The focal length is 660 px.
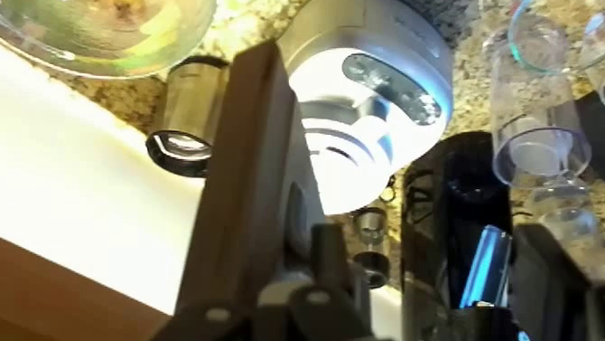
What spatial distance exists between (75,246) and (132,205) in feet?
0.318

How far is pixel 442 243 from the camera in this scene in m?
0.864

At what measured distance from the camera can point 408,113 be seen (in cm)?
72.3

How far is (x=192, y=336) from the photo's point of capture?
0.362 feet

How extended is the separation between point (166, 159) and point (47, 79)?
0.540 feet

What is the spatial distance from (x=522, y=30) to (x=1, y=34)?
564mm

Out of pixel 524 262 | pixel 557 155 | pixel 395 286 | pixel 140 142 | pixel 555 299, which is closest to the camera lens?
pixel 555 299

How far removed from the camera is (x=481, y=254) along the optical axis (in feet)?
2.738

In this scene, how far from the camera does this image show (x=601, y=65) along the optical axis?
780mm

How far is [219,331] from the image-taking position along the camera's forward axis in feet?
0.367

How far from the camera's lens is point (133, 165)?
84.5 centimetres

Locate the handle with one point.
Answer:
(293, 222)

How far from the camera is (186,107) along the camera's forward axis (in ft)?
2.675

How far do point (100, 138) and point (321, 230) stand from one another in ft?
2.356

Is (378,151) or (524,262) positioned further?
(378,151)

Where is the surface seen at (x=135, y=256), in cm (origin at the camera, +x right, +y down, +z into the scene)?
(-19.9, 10.4, 79.2)

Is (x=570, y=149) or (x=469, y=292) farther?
(x=469, y=292)

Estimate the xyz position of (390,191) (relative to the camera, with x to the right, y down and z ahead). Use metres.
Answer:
(0.134, 0.032, 1.004)
